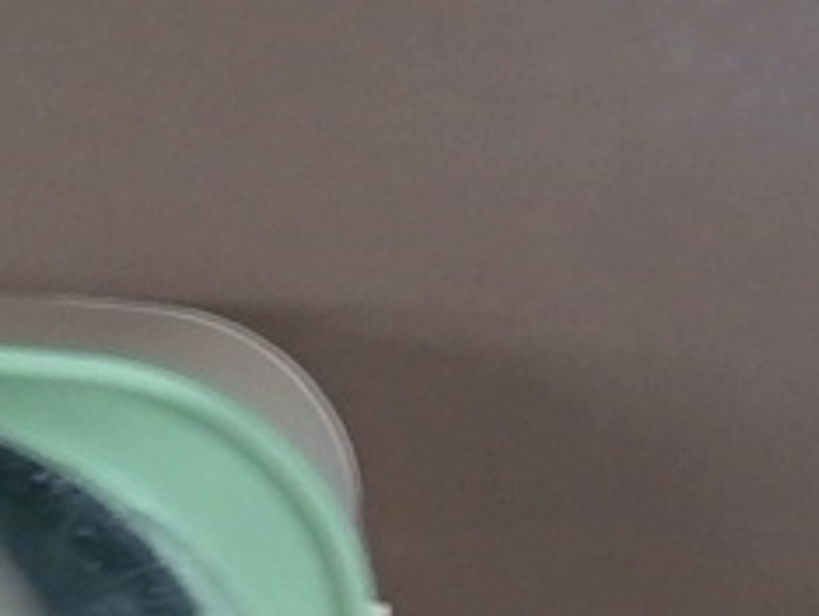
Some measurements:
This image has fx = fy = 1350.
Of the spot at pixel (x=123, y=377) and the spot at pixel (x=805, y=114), the spot at pixel (x=123, y=377) is higher.
